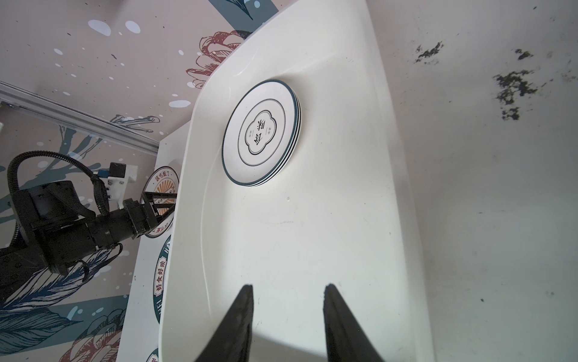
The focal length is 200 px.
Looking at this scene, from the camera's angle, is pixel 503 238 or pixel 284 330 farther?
pixel 284 330

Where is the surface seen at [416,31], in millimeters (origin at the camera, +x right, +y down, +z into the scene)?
(161, -172, 254)

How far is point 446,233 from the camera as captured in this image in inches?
7.42

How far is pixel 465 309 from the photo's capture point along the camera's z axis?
0.17 m

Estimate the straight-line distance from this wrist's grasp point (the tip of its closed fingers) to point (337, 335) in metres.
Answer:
0.03

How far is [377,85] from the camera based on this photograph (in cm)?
16.6

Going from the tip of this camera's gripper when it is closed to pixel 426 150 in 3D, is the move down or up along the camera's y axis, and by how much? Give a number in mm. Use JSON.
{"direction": "up", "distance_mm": 78}

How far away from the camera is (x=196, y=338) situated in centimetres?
29.6

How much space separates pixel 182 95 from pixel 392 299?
1.962 feet

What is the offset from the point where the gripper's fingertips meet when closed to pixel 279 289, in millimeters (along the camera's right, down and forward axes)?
(-11, 93, 187)

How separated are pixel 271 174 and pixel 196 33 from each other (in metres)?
0.31

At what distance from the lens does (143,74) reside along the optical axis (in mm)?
479

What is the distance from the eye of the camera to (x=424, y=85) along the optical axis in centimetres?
23.3

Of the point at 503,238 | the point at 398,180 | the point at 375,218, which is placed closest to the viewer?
the point at 398,180

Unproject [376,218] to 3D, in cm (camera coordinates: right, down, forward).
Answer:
(9.9, 4.3, 22.8)

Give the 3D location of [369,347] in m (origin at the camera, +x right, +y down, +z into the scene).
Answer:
(0.024, 0.048, 0.061)

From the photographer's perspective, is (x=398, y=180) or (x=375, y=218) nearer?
(x=398, y=180)

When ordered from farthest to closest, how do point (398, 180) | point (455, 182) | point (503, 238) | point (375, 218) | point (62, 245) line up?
1. point (62, 245)
2. point (375, 218)
3. point (455, 182)
4. point (503, 238)
5. point (398, 180)

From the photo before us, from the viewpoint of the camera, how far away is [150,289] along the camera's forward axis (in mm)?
507

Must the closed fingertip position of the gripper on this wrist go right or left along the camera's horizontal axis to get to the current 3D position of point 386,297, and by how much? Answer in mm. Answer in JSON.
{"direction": "right", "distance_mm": 100}

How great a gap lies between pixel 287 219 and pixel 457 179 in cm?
20.2

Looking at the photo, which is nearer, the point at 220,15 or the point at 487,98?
the point at 487,98

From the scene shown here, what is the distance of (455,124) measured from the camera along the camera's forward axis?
206mm

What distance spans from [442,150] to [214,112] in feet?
1.23

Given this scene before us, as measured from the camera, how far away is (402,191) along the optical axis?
0.14 m

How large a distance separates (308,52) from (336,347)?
35.2 centimetres

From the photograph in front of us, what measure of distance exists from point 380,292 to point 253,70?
366 millimetres
